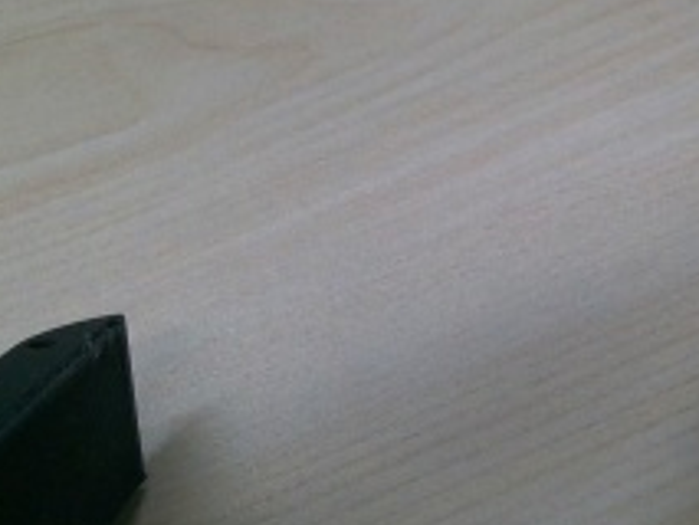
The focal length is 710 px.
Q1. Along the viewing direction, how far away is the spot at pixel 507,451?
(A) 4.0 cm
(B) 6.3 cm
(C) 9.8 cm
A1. (C) 9.8 cm

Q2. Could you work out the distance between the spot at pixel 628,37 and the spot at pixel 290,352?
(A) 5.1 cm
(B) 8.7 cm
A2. (B) 8.7 cm

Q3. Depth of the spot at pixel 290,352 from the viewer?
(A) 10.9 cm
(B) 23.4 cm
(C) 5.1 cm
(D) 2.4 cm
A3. (A) 10.9 cm

